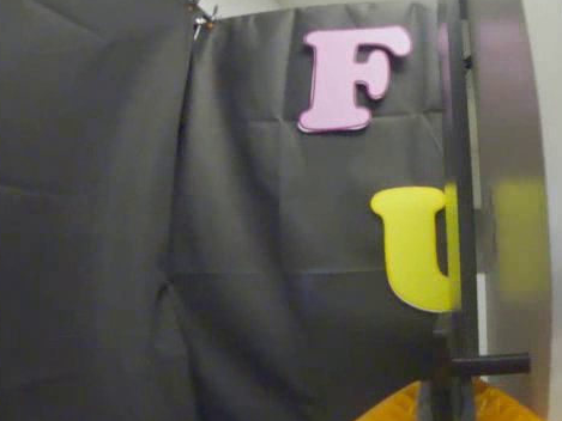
what is distance of the point at (333, 200) to the camera
Measure in cm. Round it.
71

How far is the point at (414, 13) from where the picture was taken in cm? Round it.
68

How far is the point at (239, 384) from where the picture was taken in cm? Round it.
77

